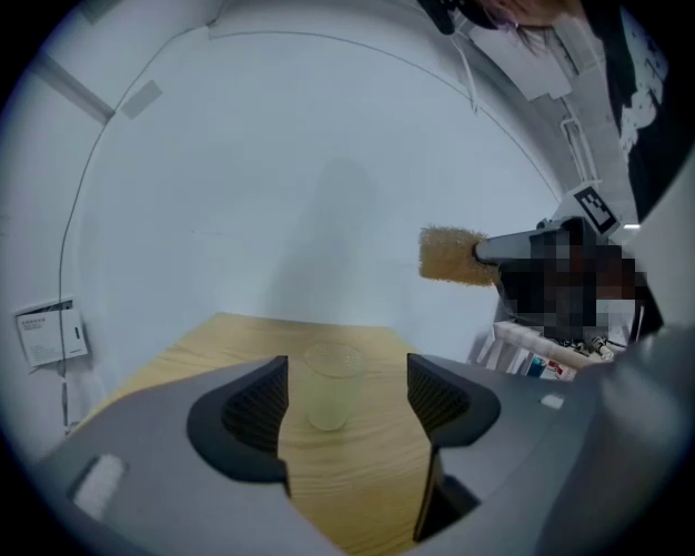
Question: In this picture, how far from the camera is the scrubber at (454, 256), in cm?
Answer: 16.1 cm

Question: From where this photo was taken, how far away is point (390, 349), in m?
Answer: 0.443 m

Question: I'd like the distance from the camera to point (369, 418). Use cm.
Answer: 20.9 cm

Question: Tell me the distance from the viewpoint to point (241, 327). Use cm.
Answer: 40.2 cm

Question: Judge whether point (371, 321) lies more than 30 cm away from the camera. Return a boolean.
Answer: true

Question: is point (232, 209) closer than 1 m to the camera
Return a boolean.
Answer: true

